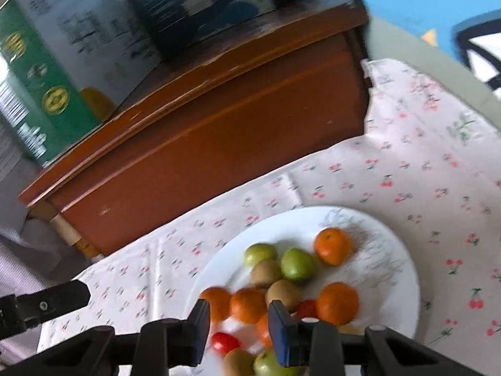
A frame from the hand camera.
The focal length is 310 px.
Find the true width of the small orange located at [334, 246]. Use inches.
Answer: 1.2 inches
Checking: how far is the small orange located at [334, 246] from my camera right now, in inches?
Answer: 9.7 inches
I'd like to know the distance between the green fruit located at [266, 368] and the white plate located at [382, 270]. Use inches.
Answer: 4.6 inches
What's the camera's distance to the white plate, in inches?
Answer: 8.9 inches
